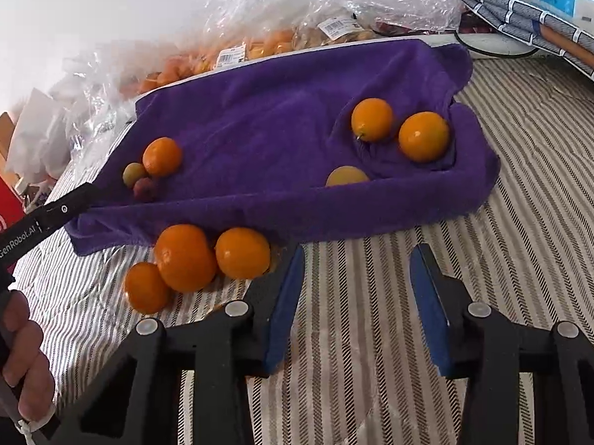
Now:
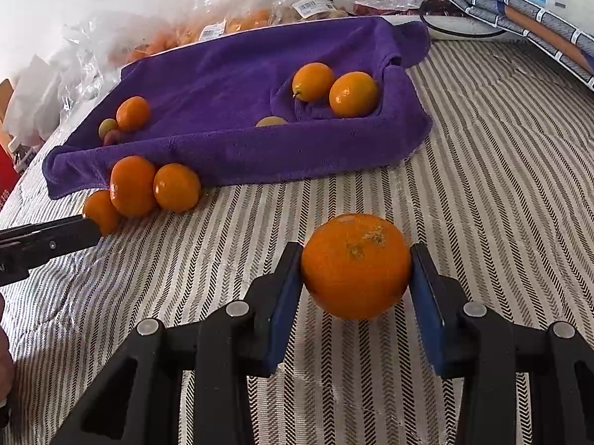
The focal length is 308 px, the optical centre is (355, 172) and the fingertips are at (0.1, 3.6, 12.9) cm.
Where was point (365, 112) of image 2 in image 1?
[440, 155]
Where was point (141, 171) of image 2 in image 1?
[196, 241]
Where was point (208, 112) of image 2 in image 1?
[252, 156]
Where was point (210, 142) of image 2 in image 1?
[279, 204]
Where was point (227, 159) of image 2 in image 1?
[302, 220]
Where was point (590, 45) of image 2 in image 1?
out of view
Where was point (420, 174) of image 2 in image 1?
[500, 216]
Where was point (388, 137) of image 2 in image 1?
[473, 188]
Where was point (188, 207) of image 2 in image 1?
[259, 272]
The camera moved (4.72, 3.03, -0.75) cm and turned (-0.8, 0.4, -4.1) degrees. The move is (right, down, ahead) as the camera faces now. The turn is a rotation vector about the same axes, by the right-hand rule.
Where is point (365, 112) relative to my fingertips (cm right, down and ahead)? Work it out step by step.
In image 1: (440, 155)
Lens distortion: small
Without the rotation = (440, 155) rotated by (0.8, -0.4, 4.1) degrees = (439, 157)
Disparity in x = 439 - 365 = 74 px
Pixels from centre = 439 - 355 = 84 px
Depth = (focal length * move right - pixels from centre * move ahead) / disparity = (308 * 4.72 - 84 * (-0.75)) / 74 = (1453.76 - (-63)) / 74 = 1516.76 / 74 = 20.5 cm
Right of the camera = (x - centre x) * depth / focal length = (365 - 355) * 20.5 / 308 = 0.7 cm
Down from the camera = (y - centre y) * depth / focal length = (112 - 172) * 20.5 / 308 = -4.0 cm
Offset = (right, down, depth) - fingertips = (0.7, -4.0, 20.5) - (0.1, 3.6, 12.9) = (0.6, -7.6, 7.6) cm
If I closed now, would that point be between the fingertips? no
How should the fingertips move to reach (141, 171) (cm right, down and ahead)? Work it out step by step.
In image 1: (196, 241)
Lens distortion: too large to triangulate
Estimated depth ~ 16.9 cm
Right of the camera ~ -14.3 cm
Down from the camera ~ -0.1 cm
Offset = (right, down, depth) - fingertips = (-14.3, -0.1, 16.9) - (0.1, 3.6, 12.9) = (-14.4, -3.7, 4.0) cm
If I closed now, would that point be between the fingertips? no
